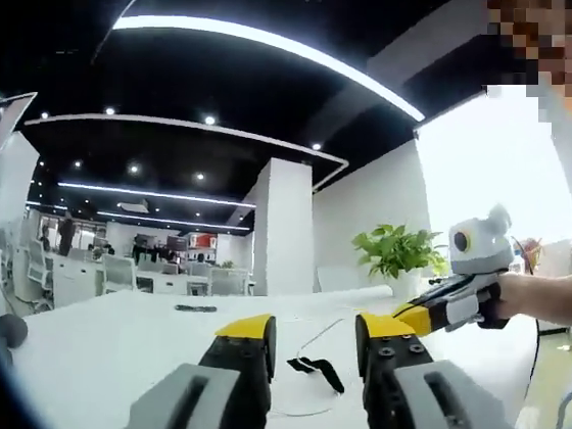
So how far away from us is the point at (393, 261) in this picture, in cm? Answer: Along the camera's viewing axis, the point at (393, 261) is 80.8 cm out.
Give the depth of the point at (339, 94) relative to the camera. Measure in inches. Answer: In camera coordinates, the point at (339, 94) has a depth of 84.1 in.
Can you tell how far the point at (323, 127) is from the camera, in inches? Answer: Along the camera's viewing axis, the point at (323, 127) is 106.8 in out.
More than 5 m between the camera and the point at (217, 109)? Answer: No.
